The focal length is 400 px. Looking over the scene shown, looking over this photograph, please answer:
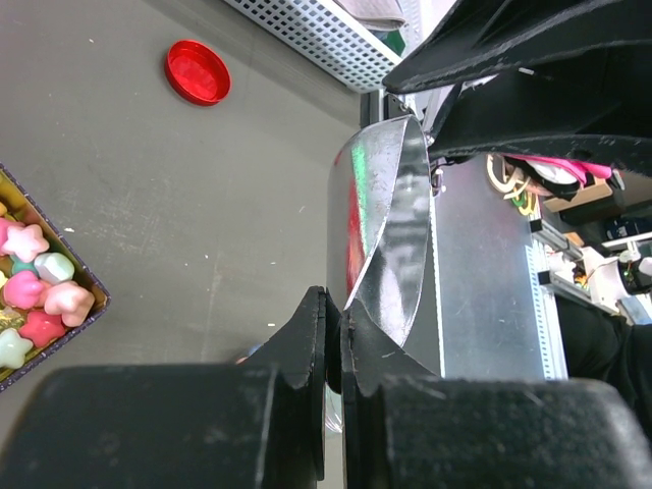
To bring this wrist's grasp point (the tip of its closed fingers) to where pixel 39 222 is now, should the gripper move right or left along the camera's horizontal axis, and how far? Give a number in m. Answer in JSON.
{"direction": "left", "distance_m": 0.181}

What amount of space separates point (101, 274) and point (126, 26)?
0.231m

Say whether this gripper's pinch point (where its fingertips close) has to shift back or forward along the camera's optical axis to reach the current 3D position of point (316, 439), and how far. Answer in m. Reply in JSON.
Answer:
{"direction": "back", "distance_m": 0.088}

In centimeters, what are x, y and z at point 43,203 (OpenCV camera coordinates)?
(-20.5, -3.0, 28.1)

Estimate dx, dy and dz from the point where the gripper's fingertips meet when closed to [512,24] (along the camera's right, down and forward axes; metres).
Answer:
(0.072, -0.107, 0.008)

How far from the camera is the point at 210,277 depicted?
0.354 m

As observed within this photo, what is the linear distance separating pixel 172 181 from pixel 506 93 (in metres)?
0.279

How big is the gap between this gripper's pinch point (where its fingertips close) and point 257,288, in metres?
0.248

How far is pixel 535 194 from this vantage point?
3.088 feet

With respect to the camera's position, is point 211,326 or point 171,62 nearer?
point 211,326

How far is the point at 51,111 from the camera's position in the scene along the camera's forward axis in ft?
0.983

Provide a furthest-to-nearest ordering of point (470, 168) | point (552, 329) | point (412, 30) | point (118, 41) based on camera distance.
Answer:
point (552, 329)
point (470, 168)
point (412, 30)
point (118, 41)

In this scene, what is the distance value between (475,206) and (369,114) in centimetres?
29.9

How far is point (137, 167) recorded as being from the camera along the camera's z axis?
0.334m

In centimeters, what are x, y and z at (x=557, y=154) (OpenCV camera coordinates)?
(10.4, -4.2, 18.1)

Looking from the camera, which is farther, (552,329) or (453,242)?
(552,329)

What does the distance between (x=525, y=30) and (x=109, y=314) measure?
1.007ft

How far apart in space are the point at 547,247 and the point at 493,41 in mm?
917

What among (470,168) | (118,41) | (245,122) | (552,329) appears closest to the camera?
(118,41)

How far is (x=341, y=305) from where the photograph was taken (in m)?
0.120

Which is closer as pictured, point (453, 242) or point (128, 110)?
point (128, 110)

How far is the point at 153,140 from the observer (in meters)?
0.350

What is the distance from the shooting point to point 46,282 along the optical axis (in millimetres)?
250

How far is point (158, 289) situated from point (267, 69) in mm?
292

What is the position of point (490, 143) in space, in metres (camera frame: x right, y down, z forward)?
(0.072, -0.046, 0.180)

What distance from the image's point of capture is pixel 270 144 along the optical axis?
0.443m

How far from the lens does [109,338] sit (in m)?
0.288
